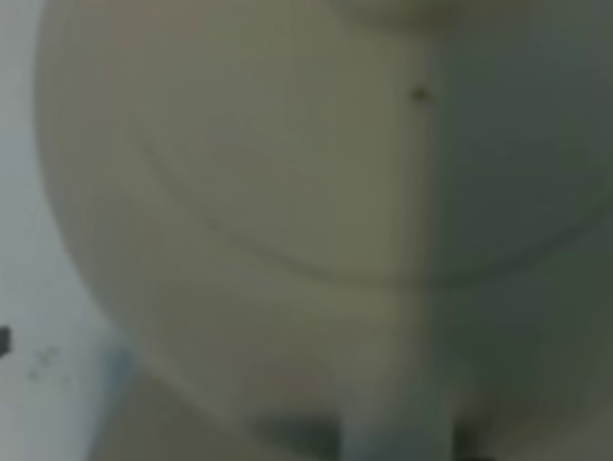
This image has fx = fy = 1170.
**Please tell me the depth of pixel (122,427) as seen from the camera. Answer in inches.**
It's 9.1 in away.

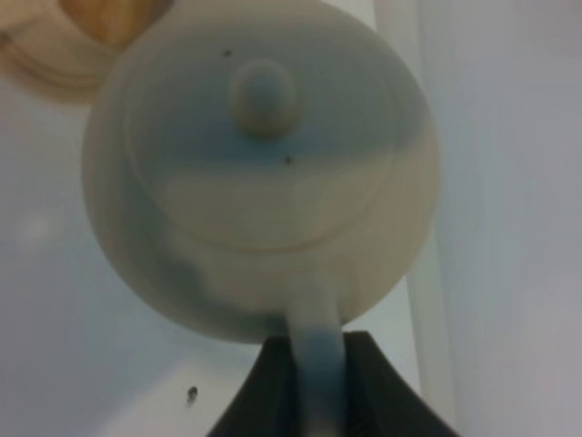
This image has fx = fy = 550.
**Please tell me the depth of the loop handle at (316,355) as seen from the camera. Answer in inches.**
It's 4.0 in away.

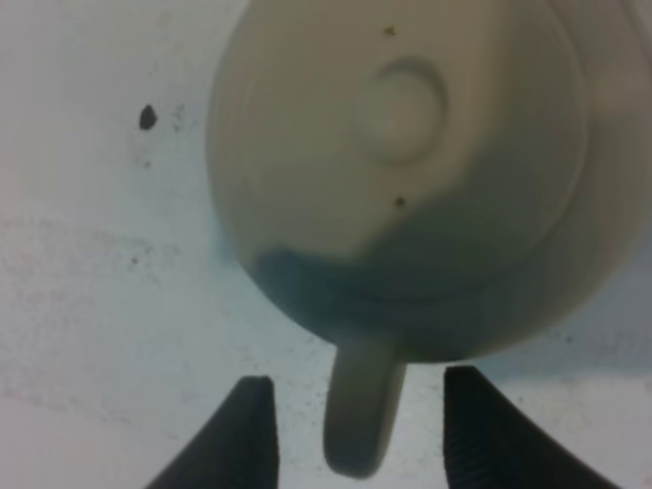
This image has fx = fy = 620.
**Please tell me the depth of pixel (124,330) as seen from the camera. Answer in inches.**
It's 7.7 in away.

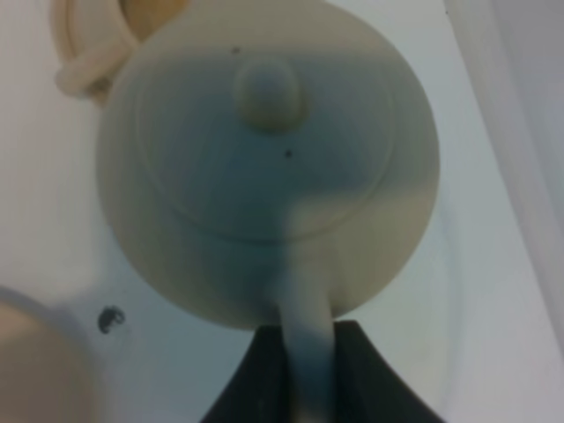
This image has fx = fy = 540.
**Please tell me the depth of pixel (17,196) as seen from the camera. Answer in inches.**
It's 7.3 in away.

